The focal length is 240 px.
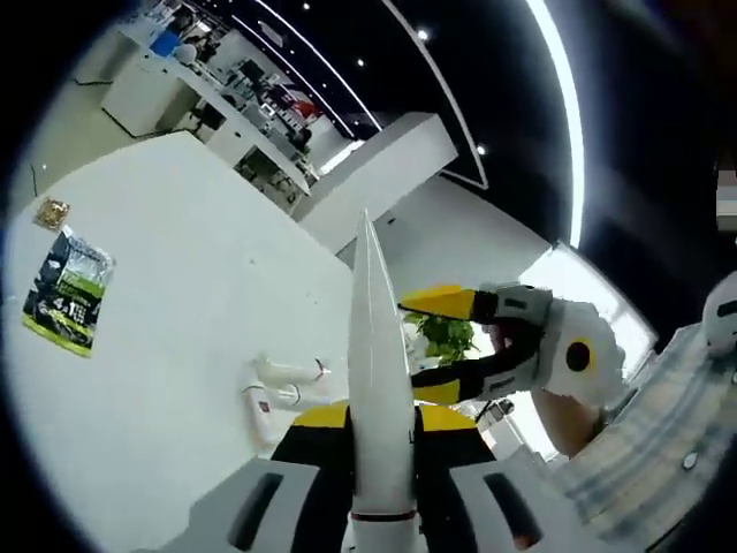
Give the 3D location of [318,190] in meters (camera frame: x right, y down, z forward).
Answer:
(-0.749, -1.244, 2.743)

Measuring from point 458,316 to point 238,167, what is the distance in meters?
3.415

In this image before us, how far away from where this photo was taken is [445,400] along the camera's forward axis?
0.154 meters

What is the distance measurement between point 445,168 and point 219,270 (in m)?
3.822

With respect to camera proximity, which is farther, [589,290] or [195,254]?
[589,290]

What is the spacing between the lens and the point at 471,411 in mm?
987

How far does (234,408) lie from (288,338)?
0.221 meters

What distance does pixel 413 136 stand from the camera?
7.841 ft

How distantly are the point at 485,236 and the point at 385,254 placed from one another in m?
1.403

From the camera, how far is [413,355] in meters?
1.063

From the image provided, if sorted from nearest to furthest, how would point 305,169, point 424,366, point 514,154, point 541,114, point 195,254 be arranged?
point 195,254, point 424,366, point 541,114, point 514,154, point 305,169

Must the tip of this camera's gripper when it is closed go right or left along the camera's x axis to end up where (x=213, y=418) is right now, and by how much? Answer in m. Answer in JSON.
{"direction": "left", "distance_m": 0.189}

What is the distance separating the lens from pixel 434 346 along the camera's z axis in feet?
3.311

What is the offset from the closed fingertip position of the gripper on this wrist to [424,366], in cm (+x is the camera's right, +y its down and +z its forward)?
(19.4, 26.9, 86.9)

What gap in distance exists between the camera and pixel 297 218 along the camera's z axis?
2677mm

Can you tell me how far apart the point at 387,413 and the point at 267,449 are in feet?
0.840

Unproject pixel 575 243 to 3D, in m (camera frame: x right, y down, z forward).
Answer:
(1.980, -0.489, 1.838)

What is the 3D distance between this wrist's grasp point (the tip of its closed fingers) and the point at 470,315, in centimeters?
7.9

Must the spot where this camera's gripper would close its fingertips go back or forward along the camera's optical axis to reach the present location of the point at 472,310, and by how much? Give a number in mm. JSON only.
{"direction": "forward", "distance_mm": 30}

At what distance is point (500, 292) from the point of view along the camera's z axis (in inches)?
6.27

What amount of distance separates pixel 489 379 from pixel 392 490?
121 millimetres

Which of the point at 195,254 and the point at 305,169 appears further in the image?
the point at 305,169

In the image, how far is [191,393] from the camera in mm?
201

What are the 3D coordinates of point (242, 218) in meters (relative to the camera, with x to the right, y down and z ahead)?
(-0.406, -0.218, 0.616)

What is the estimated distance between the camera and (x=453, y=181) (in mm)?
3455

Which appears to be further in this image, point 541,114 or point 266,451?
point 541,114

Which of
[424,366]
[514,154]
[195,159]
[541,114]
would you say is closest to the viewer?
[195,159]
